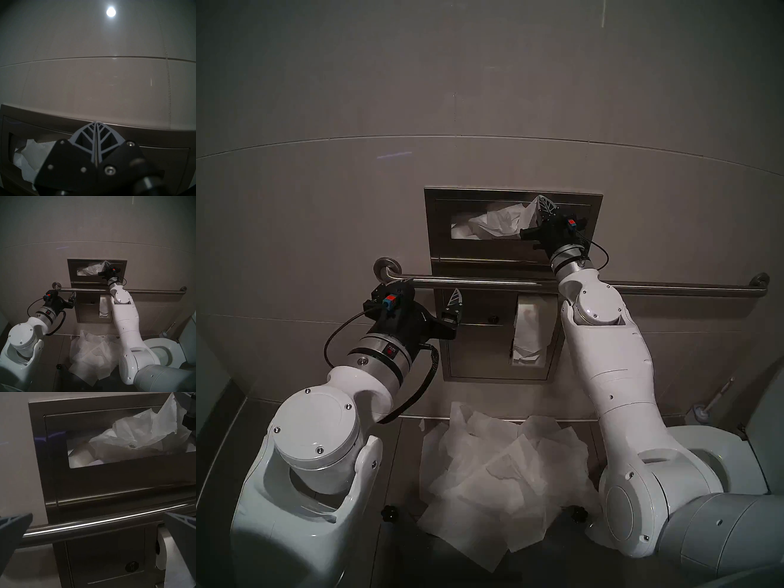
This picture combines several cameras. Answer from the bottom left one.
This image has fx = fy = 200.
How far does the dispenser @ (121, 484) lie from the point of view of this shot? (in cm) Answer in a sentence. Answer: The depth of the dispenser @ (121, 484) is 44.2 centimeters.
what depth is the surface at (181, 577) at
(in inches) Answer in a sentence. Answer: The surface at (181, 577) appears at a camera distance of 19.9 inches.
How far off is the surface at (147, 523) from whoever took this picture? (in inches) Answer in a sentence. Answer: The surface at (147, 523) has a depth from the camera of 16.3 inches.
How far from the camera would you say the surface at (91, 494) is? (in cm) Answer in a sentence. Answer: In camera coordinates, the surface at (91, 494) has a depth of 43.5 centimeters.
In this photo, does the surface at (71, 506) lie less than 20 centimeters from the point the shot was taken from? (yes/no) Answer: no
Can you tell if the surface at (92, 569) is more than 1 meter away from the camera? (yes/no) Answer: no
